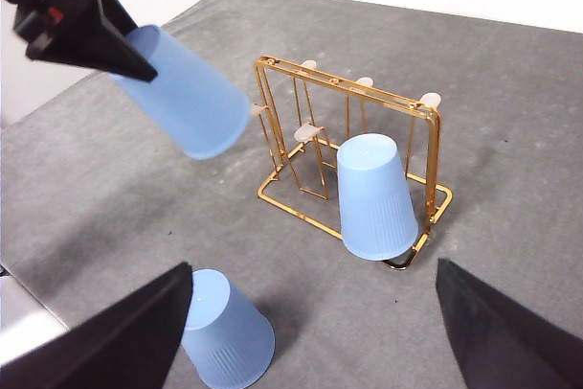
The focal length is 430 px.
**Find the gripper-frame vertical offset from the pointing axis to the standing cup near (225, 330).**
Down: 18.4 cm.

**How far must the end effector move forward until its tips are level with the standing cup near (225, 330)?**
Roughly 18.7 cm.

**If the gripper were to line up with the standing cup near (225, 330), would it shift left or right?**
Left.

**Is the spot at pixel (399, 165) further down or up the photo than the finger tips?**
Up.

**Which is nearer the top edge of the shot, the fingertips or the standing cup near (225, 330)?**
The fingertips.

